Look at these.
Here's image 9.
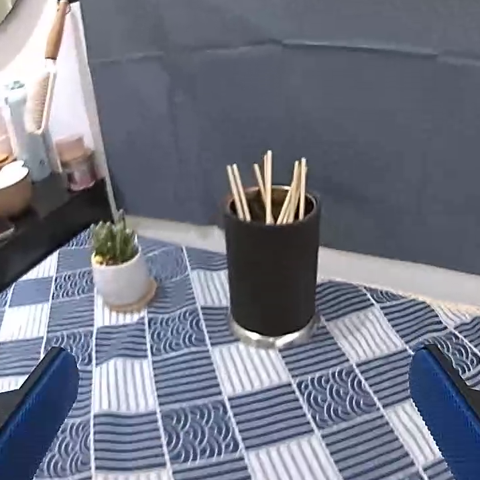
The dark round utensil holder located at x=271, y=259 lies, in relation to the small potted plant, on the right side of it in the image.
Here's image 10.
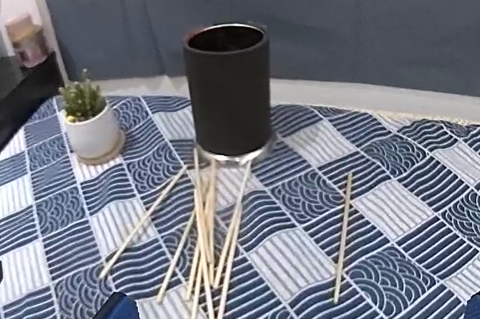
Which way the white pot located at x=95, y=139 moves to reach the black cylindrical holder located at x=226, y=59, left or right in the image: right.
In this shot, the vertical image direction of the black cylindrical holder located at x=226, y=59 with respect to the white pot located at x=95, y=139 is up.
